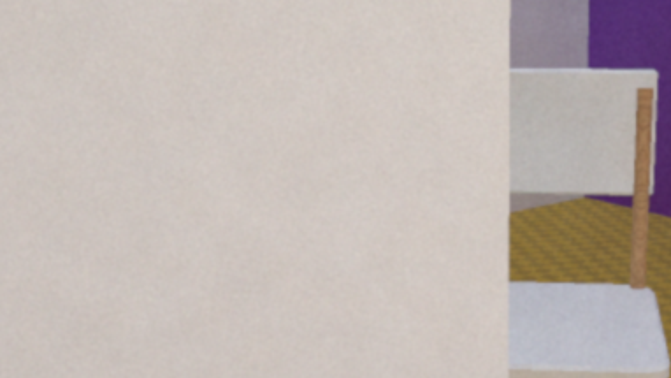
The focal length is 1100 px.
Query: Say the depth of pixel 501,25. Report lengths in millimetres.
Result: 279 mm.
Query: Say the depth of pixel 617,327. Report lengths in millimetres.
Result: 1727 mm.
Query: Say the depth of pixel 311,289. Report lengths in millimetres.
Result: 283 mm.
Query: Say the depth of pixel 223,36. Report lengths in millimetres.
Result: 267 mm.
